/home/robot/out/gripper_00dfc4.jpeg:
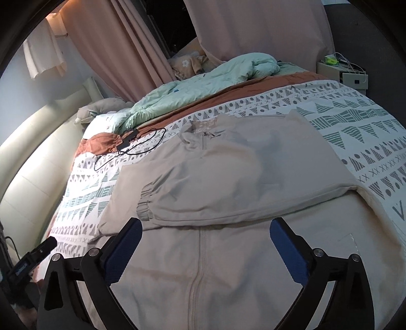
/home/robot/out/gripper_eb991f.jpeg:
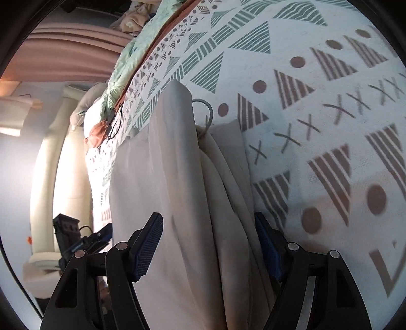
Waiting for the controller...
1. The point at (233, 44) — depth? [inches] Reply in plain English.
The point at (233, 44) has a depth from the camera of 5.6 inches.
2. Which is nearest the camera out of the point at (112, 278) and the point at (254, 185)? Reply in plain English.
Comparing the point at (112, 278) and the point at (254, 185), the smaller distance from the camera belongs to the point at (112, 278).
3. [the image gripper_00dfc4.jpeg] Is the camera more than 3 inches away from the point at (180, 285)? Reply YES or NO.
YES
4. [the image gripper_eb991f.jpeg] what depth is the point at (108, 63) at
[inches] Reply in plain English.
The depth at the point at (108, 63) is 39.4 inches.
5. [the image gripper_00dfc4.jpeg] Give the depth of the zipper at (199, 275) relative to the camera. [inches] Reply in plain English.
The camera sees the zipper at (199, 275) at a depth of 7.7 inches.
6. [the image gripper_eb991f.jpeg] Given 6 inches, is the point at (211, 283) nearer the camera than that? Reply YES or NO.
YES
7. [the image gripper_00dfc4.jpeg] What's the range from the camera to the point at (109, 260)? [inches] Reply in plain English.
Measured from the camera, the point at (109, 260) is 2.4 inches away.
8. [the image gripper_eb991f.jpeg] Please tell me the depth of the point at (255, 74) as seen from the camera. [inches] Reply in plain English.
The z-distance from the camera to the point at (255, 74) is 4.6 inches.
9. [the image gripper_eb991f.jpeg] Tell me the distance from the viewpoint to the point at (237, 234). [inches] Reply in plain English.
In camera coordinates, the point at (237, 234) has a depth of 3.3 inches.
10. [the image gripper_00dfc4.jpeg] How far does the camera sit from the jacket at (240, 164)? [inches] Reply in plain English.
The jacket at (240, 164) has a depth from the camera of 12.6 inches.
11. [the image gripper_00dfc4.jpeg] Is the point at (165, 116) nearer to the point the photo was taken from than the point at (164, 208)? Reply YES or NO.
NO
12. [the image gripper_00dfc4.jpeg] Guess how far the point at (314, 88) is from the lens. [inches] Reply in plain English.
Along the camera's viewing axis, the point at (314, 88) is 18.9 inches out.
